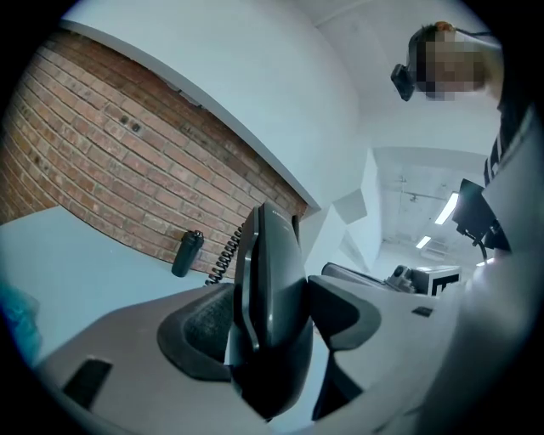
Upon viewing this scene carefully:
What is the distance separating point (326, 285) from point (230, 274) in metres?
0.713

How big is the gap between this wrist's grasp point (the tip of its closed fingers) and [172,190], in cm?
55.1

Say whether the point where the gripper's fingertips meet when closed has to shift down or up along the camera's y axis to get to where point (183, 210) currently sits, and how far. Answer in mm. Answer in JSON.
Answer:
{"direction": "up", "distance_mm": 77}

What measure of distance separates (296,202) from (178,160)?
2.400 ft

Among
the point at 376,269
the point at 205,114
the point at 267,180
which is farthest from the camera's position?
the point at 376,269

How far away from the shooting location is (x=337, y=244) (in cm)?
101.7

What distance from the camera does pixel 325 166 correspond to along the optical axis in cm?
78.9

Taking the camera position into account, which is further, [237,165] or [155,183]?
[237,165]

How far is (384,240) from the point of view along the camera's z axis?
14.416 feet

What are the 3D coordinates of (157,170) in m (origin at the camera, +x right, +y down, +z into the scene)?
(-0.445, -0.180, 0.392)

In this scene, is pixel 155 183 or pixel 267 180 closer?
pixel 155 183

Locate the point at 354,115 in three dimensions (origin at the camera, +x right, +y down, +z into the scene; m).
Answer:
(0.883, -1.053, 1.000)

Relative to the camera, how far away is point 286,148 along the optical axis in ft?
1.870

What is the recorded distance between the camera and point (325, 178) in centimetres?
81.7

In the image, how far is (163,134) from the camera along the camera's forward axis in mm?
370

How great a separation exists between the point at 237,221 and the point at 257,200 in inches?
6.07

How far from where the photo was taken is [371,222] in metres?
1.979

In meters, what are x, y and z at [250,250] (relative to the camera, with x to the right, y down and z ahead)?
(-0.018, 0.030, 0.108)

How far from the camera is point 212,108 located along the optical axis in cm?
39.2

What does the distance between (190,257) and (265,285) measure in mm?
497

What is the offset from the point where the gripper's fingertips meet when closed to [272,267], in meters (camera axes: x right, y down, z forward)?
(-0.007, -0.012, -0.012)

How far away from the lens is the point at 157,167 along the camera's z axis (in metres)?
0.389

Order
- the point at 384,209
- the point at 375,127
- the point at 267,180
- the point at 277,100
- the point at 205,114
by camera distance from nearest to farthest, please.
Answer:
the point at 205,114 < the point at 277,100 < the point at 267,180 < the point at 375,127 < the point at 384,209

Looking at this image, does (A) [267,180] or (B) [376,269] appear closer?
(A) [267,180]

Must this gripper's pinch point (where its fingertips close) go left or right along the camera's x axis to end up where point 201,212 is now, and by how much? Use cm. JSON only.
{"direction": "left", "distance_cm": 31.8}

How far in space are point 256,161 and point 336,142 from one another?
0.654m

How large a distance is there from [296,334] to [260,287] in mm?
48
